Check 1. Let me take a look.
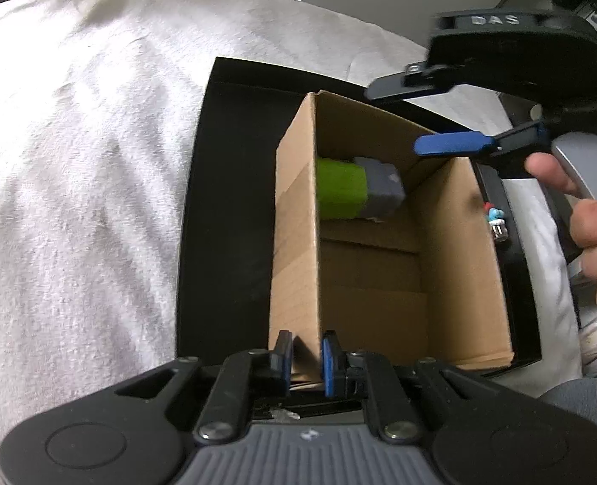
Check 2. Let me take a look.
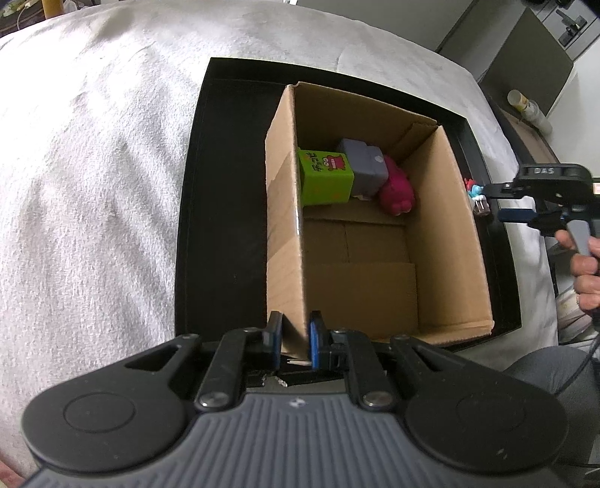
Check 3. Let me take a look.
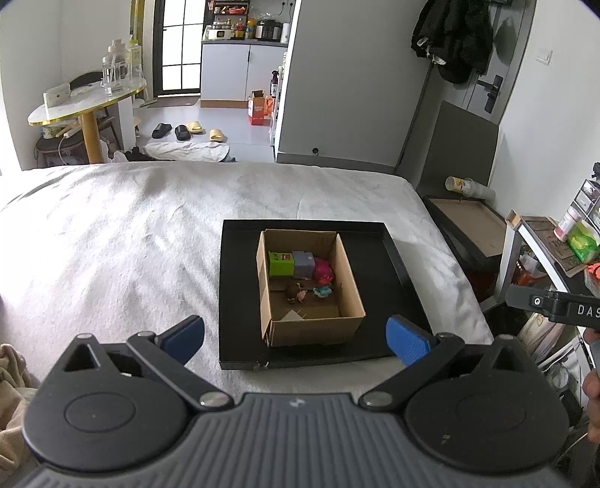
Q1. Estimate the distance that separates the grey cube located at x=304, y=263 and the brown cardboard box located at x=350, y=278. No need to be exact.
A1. approx. 100 millimeters

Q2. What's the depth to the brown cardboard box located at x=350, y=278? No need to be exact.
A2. approx. 424 millimeters

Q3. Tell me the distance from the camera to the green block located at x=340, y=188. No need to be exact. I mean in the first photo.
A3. approx. 215 millimeters

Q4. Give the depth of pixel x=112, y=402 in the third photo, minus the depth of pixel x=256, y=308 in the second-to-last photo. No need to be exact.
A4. -164 millimeters

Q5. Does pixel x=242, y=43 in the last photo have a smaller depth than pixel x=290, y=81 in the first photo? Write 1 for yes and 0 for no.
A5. 0

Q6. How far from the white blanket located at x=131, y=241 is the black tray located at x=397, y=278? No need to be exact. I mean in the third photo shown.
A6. approx. 653 millimeters

